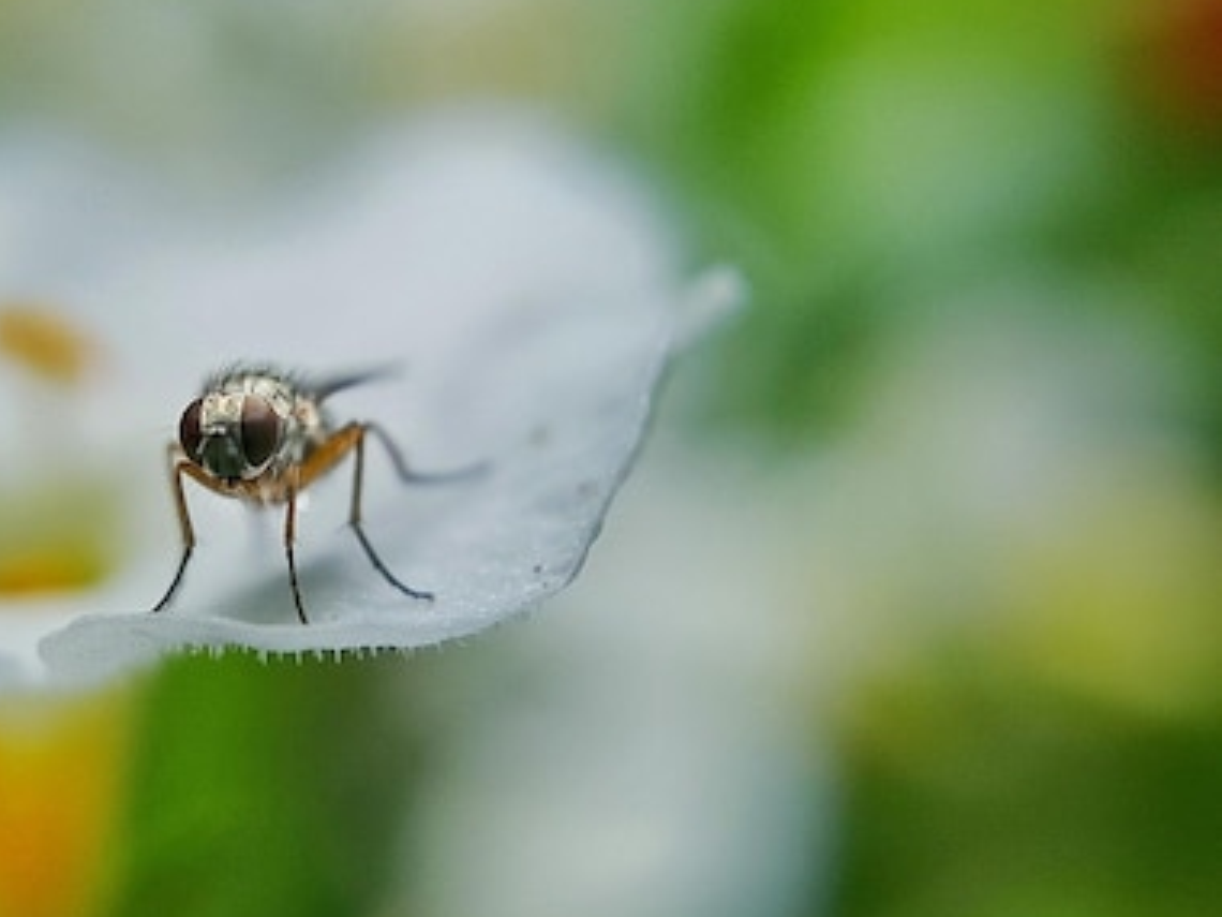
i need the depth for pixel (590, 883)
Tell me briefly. The depth is 0.094 m.
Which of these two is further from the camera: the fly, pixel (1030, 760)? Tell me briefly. Looks like pixel (1030, 760).
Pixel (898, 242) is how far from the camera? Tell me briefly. 0.111 m, roughly.
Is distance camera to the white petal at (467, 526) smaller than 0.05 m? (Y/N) N
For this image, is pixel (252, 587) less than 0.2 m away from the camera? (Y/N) Y
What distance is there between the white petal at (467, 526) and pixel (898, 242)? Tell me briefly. Straight line: 0.041 m.
